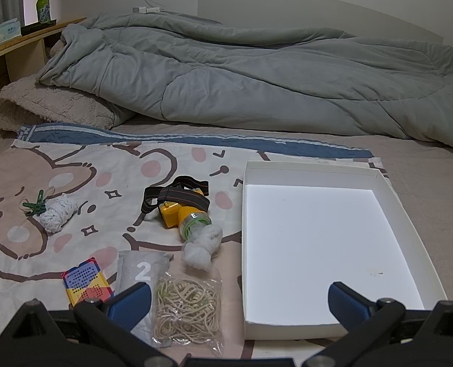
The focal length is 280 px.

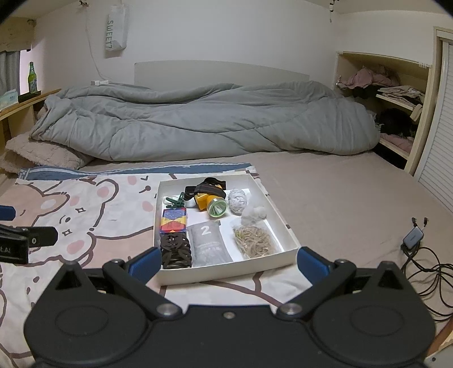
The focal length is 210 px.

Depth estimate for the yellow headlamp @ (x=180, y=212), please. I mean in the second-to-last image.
About 41.8 centimetres.
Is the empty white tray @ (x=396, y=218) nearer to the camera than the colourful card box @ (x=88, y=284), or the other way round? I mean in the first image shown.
The colourful card box.
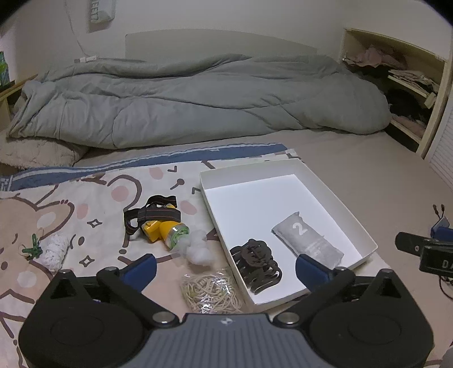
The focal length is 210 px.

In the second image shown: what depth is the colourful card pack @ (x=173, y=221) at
About 47.5 centimetres.
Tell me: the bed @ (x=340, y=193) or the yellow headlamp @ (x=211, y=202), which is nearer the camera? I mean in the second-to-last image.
The yellow headlamp.
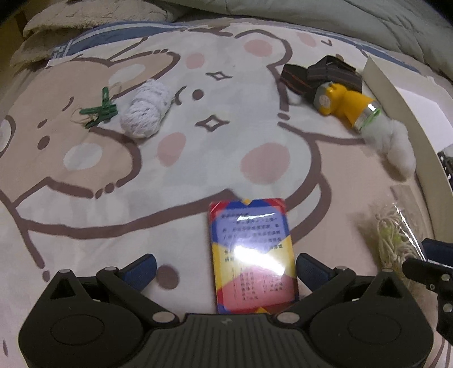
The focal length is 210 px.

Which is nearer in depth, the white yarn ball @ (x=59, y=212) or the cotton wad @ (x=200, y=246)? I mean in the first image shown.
The cotton wad.
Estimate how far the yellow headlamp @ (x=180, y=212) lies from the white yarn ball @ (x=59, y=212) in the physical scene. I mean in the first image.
About 22.1 centimetres.
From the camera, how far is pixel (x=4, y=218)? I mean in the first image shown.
About 42.5 centimetres.
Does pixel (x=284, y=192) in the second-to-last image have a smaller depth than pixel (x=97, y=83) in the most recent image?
No.
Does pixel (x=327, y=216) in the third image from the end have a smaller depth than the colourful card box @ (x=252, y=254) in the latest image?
No.
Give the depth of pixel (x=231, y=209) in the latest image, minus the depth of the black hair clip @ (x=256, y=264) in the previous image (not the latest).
-15.0 centimetres.
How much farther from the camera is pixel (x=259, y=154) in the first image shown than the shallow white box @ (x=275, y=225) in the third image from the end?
9.5 centimetres.
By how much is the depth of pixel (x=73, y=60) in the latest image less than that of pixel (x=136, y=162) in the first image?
29.2 centimetres.
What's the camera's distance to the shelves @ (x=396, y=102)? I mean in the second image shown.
About 81.5 centimetres.
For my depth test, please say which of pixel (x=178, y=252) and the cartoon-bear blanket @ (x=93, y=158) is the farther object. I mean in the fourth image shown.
The cartoon-bear blanket @ (x=93, y=158).
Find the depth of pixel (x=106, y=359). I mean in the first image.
About 5.0 centimetres.
